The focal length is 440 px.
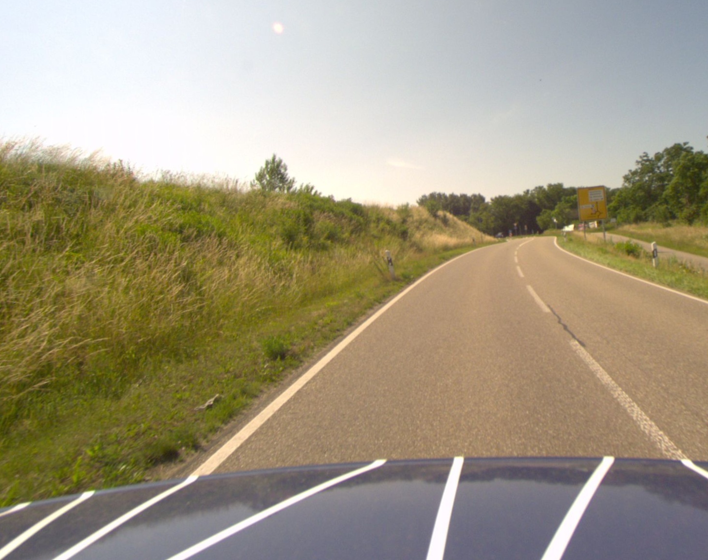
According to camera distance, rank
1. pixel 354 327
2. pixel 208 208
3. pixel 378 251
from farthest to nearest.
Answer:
pixel 378 251 > pixel 208 208 > pixel 354 327

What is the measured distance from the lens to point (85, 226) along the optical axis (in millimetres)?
10313

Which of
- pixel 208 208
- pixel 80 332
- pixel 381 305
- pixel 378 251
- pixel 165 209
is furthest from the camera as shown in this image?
pixel 378 251

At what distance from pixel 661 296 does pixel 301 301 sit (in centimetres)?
819

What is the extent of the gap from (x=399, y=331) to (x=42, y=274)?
5.75 m

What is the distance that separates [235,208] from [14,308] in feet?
41.9

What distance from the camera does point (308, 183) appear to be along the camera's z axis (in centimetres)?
5489

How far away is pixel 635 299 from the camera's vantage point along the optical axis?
806 cm

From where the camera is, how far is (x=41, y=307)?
282 inches

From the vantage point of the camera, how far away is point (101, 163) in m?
13.8

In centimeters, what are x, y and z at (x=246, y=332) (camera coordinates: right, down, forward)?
(-182, 93, 904)

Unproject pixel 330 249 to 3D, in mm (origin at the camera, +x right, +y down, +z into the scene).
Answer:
(-765, -1361, 19731)

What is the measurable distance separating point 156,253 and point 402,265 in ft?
44.9

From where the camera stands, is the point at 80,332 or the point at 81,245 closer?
the point at 80,332

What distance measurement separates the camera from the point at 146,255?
10.2 meters

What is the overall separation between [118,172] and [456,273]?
10913mm

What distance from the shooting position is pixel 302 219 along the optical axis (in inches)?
805

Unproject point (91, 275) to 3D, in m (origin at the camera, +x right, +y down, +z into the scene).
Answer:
(-3.90, -0.13, 8.14)

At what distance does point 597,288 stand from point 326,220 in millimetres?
17087

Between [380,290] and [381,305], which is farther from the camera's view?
[380,290]

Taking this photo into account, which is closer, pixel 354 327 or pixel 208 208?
pixel 354 327

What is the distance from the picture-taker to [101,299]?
300 inches

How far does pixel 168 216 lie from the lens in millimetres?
12223
